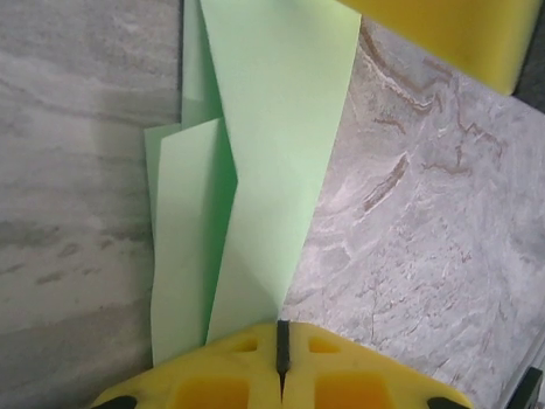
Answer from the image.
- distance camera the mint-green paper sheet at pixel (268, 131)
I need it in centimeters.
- about 8.0 centimeters
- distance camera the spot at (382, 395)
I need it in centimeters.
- about 6.9 centimeters
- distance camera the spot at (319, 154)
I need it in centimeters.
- about 9.2 centimeters
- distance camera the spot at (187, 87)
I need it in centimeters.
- about 6.8 centimeters
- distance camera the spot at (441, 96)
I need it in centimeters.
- about 14.0 centimeters
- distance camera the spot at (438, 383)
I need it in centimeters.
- about 6.7 centimeters
